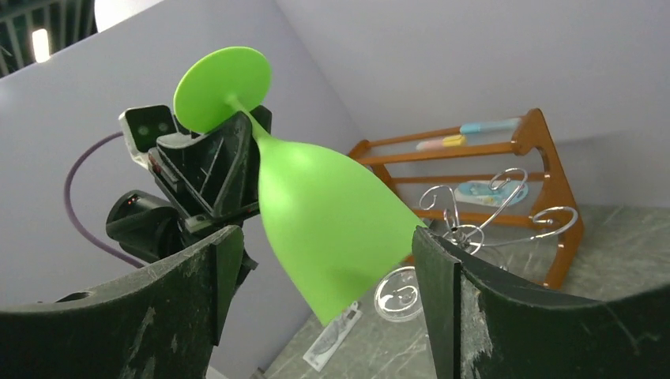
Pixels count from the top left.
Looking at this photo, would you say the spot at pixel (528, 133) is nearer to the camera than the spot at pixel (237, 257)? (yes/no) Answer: No.
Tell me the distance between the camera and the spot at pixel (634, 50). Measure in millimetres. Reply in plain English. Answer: 526 millimeters, roughly.
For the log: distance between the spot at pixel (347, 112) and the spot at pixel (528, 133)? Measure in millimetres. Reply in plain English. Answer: About 627 millimeters.
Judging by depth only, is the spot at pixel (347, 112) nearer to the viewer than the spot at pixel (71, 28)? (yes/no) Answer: Yes.
